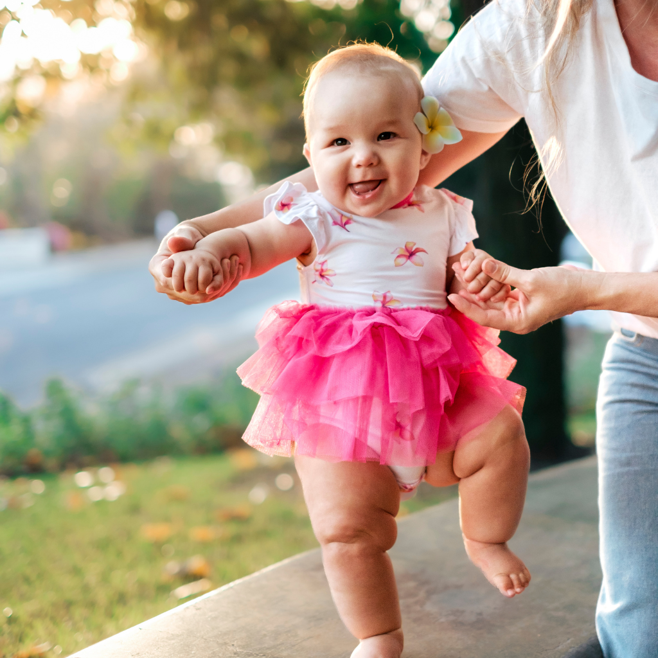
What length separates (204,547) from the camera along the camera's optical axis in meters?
3.24

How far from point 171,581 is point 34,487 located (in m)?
1.56

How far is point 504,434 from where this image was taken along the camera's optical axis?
148 centimetres

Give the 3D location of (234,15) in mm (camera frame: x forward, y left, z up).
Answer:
(4246, 572, 1904)

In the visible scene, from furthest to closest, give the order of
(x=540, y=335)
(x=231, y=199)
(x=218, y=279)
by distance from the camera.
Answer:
(x=231, y=199) > (x=540, y=335) > (x=218, y=279)

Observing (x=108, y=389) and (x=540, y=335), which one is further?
(x=108, y=389)

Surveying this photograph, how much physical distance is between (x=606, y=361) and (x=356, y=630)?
0.95 metres

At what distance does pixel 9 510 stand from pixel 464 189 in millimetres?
2891

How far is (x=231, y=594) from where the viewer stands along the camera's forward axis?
211 centimetres

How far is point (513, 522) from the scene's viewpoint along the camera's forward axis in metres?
1.52

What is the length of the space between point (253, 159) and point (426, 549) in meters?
4.20

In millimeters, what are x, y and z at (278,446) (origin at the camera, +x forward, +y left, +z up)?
(1492, 108, -252)

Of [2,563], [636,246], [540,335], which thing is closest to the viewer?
[636,246]

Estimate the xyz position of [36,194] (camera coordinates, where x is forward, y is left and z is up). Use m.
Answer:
(7.39, 3.09, 1.42)

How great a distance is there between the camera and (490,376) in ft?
5.12

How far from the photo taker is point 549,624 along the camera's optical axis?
1.94 m

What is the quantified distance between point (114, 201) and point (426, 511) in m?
7.41

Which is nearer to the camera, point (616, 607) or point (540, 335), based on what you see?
point (616, 607)

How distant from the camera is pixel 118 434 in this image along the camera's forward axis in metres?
4.68

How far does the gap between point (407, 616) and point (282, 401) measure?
94 centimetres

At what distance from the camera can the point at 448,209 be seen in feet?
5.20

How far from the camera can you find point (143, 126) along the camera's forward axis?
202 inches

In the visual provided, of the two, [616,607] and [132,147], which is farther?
[132,147]
